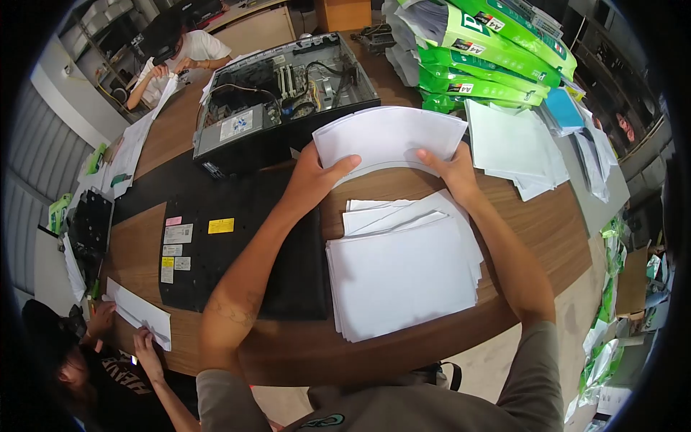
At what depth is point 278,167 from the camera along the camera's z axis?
0.420m

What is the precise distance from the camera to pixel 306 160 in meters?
0.295

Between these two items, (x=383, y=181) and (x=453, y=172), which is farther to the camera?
(x=383, y=181)

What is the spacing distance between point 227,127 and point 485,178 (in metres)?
0.510

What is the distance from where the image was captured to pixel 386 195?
0.377 meters

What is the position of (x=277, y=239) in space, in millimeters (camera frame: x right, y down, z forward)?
(-91, 40, 292)

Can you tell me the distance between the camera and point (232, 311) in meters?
0.251

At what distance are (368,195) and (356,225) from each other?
0.197ft

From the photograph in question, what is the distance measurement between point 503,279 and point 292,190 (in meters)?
0.357

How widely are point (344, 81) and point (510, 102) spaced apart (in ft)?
1.370

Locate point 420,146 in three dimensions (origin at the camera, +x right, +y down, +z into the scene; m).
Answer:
(0.120, -0.100, 0.326)

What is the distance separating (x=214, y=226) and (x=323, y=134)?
263 millimetres

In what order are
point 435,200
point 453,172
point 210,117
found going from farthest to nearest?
point 210,117, point 435,200, point 453,172

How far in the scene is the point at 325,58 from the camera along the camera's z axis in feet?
1.808

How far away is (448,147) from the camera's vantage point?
0.303m

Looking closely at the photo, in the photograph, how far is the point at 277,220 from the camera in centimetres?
28.9

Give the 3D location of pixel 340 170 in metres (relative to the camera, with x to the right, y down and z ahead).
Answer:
(-0.005, -0.054, 0.299)

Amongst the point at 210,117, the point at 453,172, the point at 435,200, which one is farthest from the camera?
the point at 210,117

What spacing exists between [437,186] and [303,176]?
23.9 centimetres

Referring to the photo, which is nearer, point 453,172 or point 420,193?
point 453,172

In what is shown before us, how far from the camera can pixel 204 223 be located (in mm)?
362

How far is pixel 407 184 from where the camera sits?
1.253 feet
